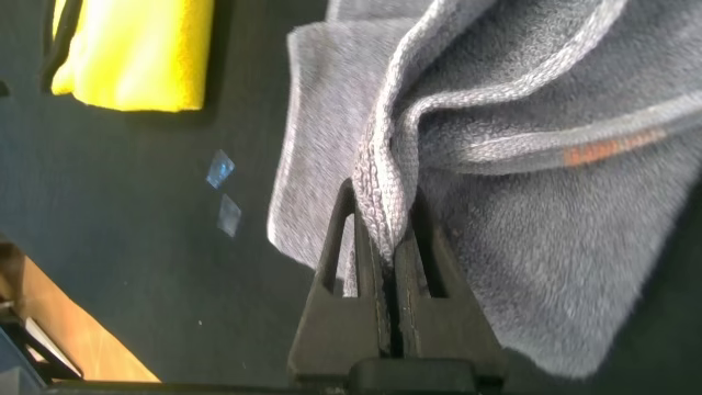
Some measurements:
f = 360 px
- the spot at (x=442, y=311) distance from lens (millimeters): 104
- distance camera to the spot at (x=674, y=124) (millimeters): 169
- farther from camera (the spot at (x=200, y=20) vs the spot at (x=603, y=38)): spot at (x=200, y=20)
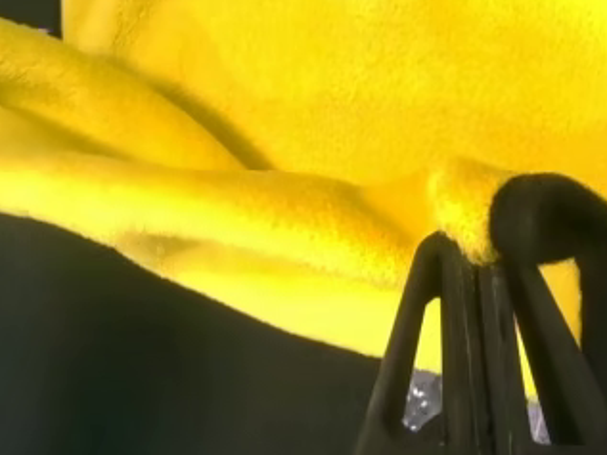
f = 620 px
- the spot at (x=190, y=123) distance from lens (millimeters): 250
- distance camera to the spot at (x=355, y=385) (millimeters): 233
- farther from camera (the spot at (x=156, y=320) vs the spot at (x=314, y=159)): spot at (x=156, y=320)
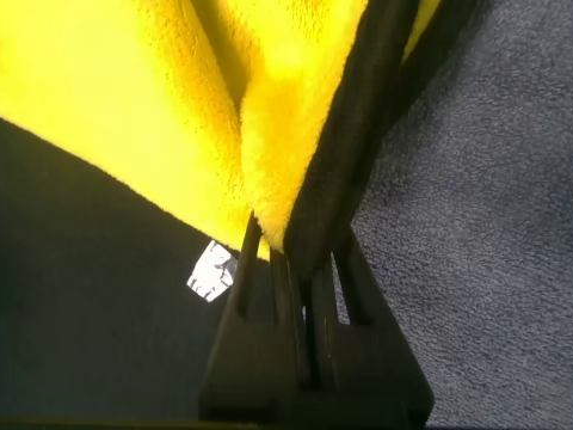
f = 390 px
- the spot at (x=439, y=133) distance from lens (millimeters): 125
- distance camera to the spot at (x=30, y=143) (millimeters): 177
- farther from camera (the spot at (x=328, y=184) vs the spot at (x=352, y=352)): spot at (x=328, y=184)
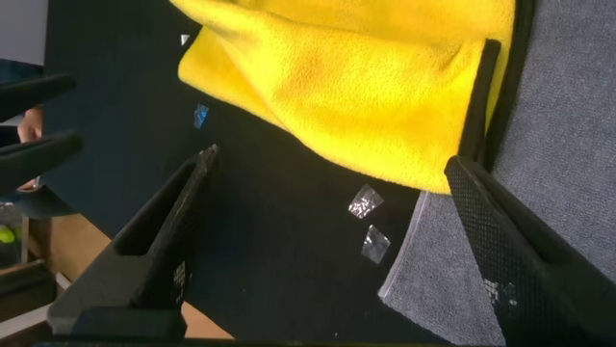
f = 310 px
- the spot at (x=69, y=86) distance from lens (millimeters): 246
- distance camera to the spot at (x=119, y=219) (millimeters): 434
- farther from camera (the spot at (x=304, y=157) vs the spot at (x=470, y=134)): spot at (x=304, y=157)
